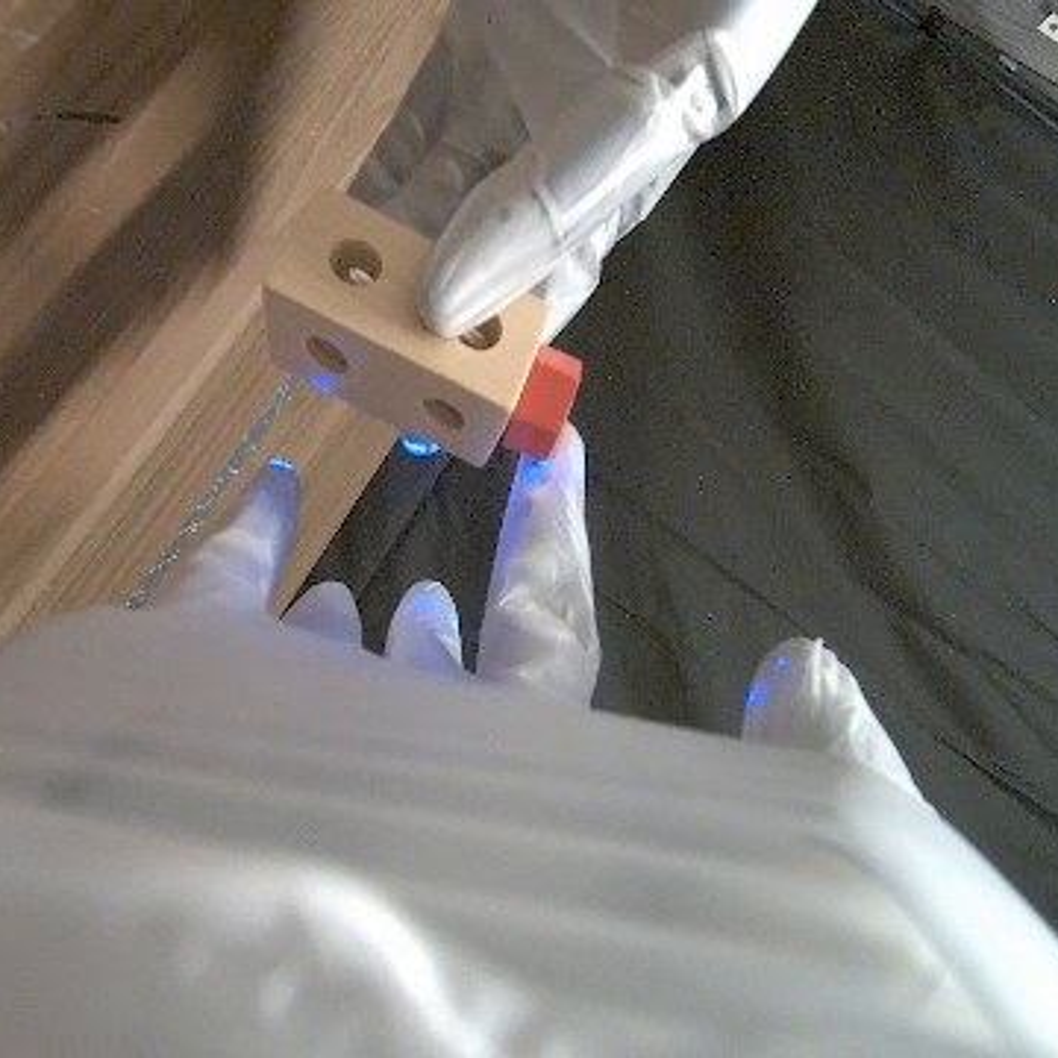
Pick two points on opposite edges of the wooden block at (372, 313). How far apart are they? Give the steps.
Actual size ≈ 5.5 cm
Edges: (274, 260), (520, 392)
Size in pixels = √((520 − 274)² + (392 − 260)²) = 279 px
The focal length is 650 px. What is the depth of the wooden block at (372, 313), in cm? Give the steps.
Distance from the camera = focal length × actual size ÷ size in pixels = 650 × 5.5 ÷ 279 = 12.8 cm
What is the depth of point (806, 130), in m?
0.822
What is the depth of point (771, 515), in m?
0.686
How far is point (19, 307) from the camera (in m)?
0.189
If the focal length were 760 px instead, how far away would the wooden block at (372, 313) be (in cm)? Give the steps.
Distance from the camera = focal length × actual size ÷ size in pixels = 760 × 5.5 ÷ 279 = 15.0 cm
